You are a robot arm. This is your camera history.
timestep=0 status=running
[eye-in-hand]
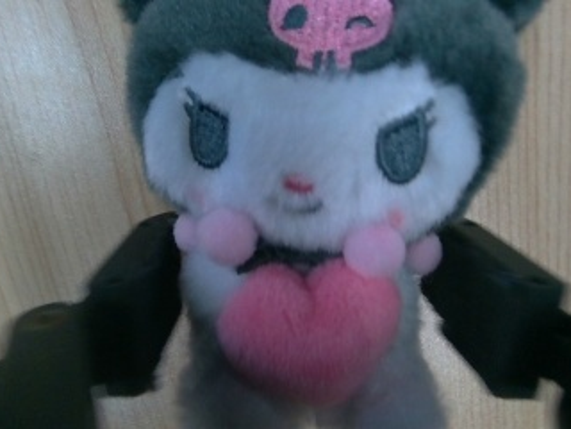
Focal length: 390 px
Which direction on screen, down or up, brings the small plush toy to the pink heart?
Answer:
down
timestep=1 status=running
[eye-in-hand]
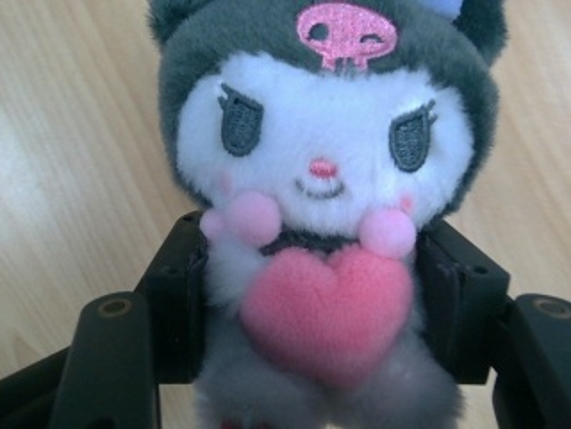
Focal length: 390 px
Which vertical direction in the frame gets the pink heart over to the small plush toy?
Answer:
up
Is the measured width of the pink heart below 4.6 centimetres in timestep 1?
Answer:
yes
